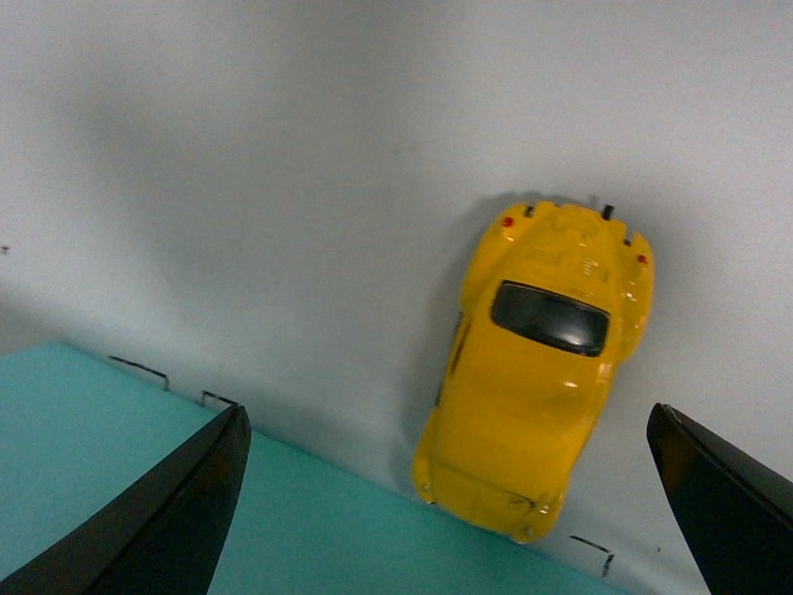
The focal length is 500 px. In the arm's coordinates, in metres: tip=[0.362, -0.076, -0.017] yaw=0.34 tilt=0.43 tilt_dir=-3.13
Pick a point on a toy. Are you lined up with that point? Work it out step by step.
Toy: at (539, 365)
Spot straight below the gripper: (462, 371)
Offset right in the picture ≈ 0.017 m
Offset up in the picture ≈ 0.005 m
Picture right, in the arm's axes = (cos(yaw), sin(yaw)) = (cos(0.34), sin(0.34)) = (0.943, 0.333)
Picture up, in the arm's axes = (-sin(yaw), cos(yaw)) = (-0.333, 0.943)
Move = offset right × picture right + offset up × picture up = 0.017 × (0.943, 0.333) + 0.005 × (-0.333, 0.943) = (0.014, 0.010) m
Target = tip + move = (0.362, -0.076) + (0.014, 0.010) = (0.376, -0.066) m
Distance to move = √(0.014² + 0.010²) = 0.017 m
Lined up (within 0.02 m)? 0.017 < 0.02, so yes
